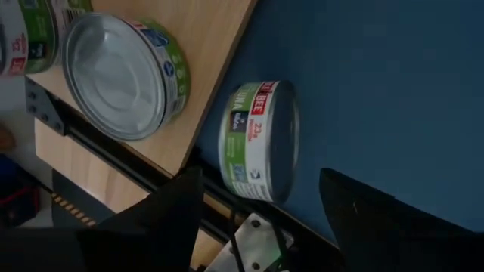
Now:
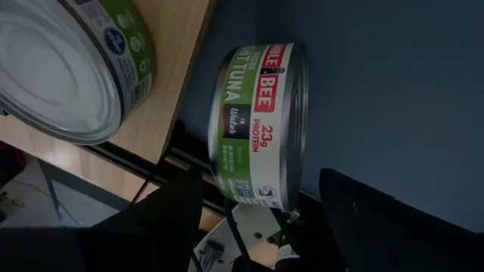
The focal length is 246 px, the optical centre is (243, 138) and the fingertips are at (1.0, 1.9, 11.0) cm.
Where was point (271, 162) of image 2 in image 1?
[259, 149]
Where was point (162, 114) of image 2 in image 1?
[186, 130]
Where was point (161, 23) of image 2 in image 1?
[197, 66]
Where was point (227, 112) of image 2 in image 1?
[233, 115]
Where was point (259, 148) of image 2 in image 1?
[252, 138]
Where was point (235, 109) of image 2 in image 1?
[238, 113]
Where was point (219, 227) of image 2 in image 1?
[219, 258]
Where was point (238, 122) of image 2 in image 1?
[239, 121]
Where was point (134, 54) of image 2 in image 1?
[178, 79]
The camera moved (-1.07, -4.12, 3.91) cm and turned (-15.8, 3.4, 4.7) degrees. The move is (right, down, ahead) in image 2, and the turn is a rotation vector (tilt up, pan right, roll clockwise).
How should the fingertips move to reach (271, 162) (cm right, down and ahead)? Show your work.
Same point in image 1: (259, 149)
Lens distortion: small
Corrected for the turn = (259, 149) rotated by (15.8, -3.4, -4.7) degrees = (243, 79)
Shift in y = 79 - 162 = -83 px
Pixels from centre = 79 - 138 = -59 px
Depth = (focal length * move down - pixels from centre * move ahead) / shift = (246 * (-4.12) - (-59) * 3.91) / (-83) = (-1013.52 - (-230.69)) / (-83) = -782.83 / (-83) = 9.4 cm
Right of the camera = (x - centre x) * depth / focal length = (271 - 243) * 9.4 / 246 = 1.1 cm
Down from the camera = (y - centre y) * depth / focal length = (162 - 138) * 9.4 / 246 = 0.9 cm
From the fingertips = (right, down, depth) - fingertips = (1.1, 0.9, 9.4) - (1.0, 1.9, 11.0) = (0.1, -1.0, -1.6) cm
Between the fingers? maybe
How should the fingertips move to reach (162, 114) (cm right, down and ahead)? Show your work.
Same point in image 1: (186, 130)
Lens distortion: small
Corrected for the turn = (186, 130) rotated by (15.8, -3.4, -4.7) degrees = (164, 65)
Shift in y = 65 - 114 = -49 px
Pixels from centre = 65 - 138 = -73 px
Depth = (focal length * move down - pixels from centre * move ahead) / shift = (246 * (-4.12) - (-73) * 3.91) / (-49) = (-1013.52 - (-285.43)) / (-49) = -728.09 / (-49) = 14.9 cm
Right of the camera = (x - centre x) * depth / focal length = (162 - 243) * 14.9 / 246 = -4.9 cm
Down from the camera = (y - centre y) * depth / focal length = (114 - 138) * 14.9 / 246 = -1.5 cm
From the fingertips = (right, down, depth) - fingertips = (-4.9, -1.5, 14.9) - (1.0, 1.9, 11.0) = (-5.9, -3.4, 3.9) cm
Between the fingers? no
